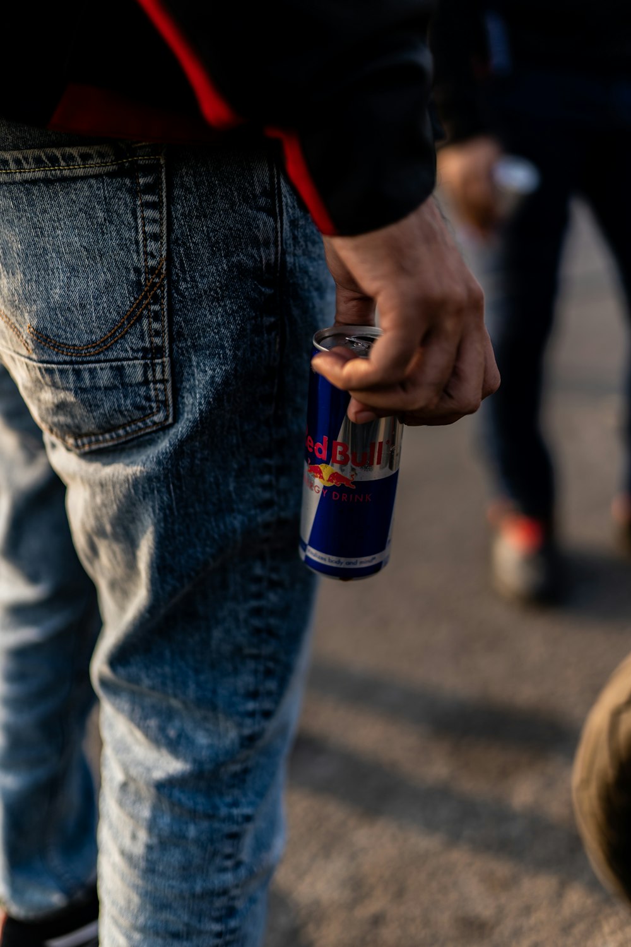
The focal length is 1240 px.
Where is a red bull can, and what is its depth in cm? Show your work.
Location: (347, 473)
Endpoints: (343, 326), (349, 577)
Span in the image = √((349 - 343)² + (577 - 326)²) = 251 px
Physical span ≈ 13.3 cm
Distance from the camera = focal length × physical span / span in the image = 1240 × 13.3 / 251 = 65.7 cm
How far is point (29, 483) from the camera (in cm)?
77.3
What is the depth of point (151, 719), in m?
0.69
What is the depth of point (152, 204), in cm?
60.4
